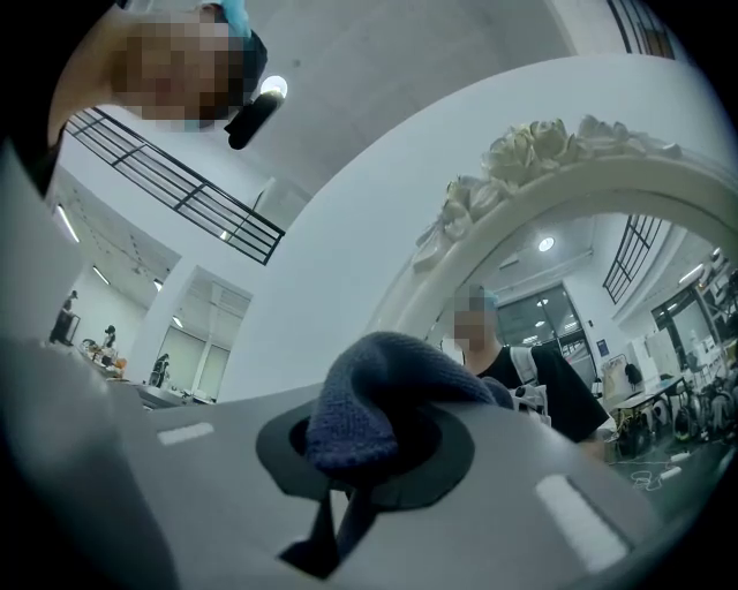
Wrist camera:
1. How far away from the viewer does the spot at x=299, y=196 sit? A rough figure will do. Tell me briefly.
334 centimetres or so.
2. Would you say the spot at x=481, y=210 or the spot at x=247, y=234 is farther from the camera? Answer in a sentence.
That would be the spot at x=247, y=234.
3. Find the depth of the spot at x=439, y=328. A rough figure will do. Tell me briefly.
Maybe 15 centimetres.
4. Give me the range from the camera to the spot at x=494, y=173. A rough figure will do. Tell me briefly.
Close to 12 centimetres.
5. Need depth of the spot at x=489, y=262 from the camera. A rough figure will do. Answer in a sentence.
I'd say 14 centimetres.
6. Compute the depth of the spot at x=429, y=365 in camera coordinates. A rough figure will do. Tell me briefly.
Roughly 8 centimetres from the viewpoint.
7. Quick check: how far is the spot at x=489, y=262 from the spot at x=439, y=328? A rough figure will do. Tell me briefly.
Looks like 7 centimetres.
